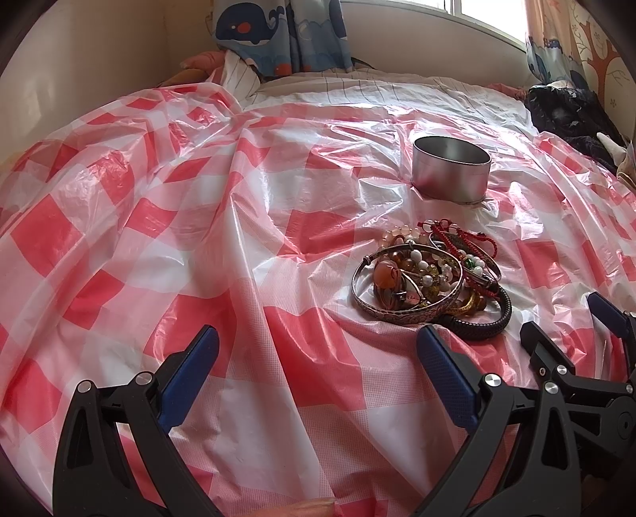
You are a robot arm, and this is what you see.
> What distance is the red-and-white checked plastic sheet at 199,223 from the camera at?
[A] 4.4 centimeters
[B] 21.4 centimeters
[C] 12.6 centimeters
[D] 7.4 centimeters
B
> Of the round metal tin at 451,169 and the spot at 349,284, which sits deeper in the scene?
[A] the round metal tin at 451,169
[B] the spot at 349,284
A
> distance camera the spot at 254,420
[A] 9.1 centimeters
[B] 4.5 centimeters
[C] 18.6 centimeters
A
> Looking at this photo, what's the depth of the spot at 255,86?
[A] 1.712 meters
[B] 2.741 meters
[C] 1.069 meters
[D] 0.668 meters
D
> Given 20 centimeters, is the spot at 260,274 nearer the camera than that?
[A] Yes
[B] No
A
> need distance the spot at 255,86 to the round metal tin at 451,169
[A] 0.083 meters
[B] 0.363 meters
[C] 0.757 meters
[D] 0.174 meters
C
